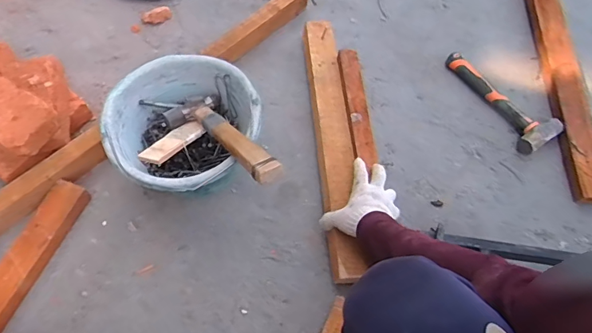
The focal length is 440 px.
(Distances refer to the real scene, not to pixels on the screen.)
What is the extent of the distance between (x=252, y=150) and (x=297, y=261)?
253 mm

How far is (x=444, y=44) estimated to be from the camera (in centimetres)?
105.4

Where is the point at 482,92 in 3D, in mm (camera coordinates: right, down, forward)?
(410, -162, 963)

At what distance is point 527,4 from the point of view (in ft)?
3.545

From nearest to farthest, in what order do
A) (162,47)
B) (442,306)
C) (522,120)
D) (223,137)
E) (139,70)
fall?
(442,306), (223,137), (139,70), (522,120), (162,47)

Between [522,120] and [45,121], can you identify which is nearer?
[45,121]

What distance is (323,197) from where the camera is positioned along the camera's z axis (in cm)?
83.1

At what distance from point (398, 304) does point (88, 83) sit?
0.890 meters

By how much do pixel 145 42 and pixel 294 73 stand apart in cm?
36.2

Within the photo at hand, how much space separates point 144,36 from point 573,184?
3.242 ft

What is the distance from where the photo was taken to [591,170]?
0.840 m

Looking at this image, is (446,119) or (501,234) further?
(446,119)

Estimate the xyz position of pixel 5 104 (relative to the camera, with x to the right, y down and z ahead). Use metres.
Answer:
(-0.507, -0.107, 0.763)

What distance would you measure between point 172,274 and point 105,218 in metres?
0.178

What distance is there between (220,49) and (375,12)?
405 millimetres

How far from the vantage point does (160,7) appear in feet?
3.409

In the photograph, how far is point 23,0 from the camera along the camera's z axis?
1074 mm

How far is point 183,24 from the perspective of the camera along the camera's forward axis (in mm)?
1062

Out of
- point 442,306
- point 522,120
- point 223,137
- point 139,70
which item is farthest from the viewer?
point 522,120

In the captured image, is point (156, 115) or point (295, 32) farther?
point (295, 32)

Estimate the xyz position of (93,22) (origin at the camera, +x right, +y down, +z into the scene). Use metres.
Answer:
(-0.487, -0.347, 1.052)

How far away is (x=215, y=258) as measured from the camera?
80.3cm

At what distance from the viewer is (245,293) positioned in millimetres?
779
